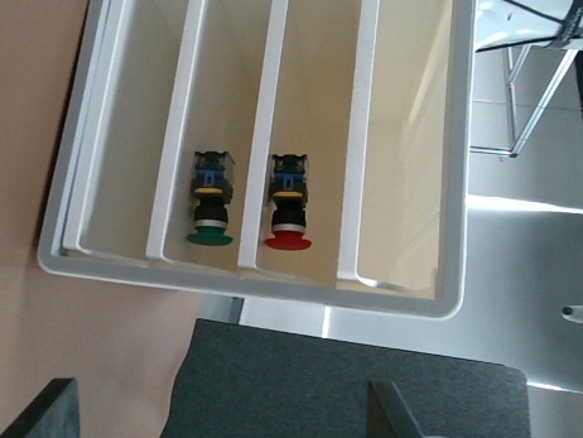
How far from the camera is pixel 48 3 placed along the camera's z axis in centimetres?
33.1

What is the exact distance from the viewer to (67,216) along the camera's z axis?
13.86 inches

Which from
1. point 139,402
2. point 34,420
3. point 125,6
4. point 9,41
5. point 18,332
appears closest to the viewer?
point 34,420

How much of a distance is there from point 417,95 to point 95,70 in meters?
0.359

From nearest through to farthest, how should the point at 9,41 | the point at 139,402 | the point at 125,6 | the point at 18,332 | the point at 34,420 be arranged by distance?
the point at 34,420, the point at 9,41, the point at 18,332, the point at 125,6, the point at 139,402

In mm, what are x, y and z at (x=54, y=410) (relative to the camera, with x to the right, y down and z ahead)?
(-65, 52, 128)

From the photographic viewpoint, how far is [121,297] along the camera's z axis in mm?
498

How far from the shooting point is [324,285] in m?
0.312

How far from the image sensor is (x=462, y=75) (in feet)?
1.106

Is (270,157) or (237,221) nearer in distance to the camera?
(270,157)

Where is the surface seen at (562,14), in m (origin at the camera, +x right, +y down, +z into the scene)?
(0.408, -0.309, 0.770)

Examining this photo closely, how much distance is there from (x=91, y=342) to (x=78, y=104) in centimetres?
22.4

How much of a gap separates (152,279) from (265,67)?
6.78 inches

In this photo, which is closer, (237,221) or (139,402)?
(237,221)

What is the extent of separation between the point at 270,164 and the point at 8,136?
7.20 inches

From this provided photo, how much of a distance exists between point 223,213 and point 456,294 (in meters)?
0.194

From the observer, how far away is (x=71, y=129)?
0.356m

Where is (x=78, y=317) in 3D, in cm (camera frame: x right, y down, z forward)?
(-18.8, 8.7, 41.8)

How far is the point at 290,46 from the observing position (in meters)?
0.386

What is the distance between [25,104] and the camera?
12.54 inches

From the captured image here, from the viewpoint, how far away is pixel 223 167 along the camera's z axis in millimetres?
407

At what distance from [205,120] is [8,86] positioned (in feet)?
0.530

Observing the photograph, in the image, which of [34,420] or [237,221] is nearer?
[34,420]
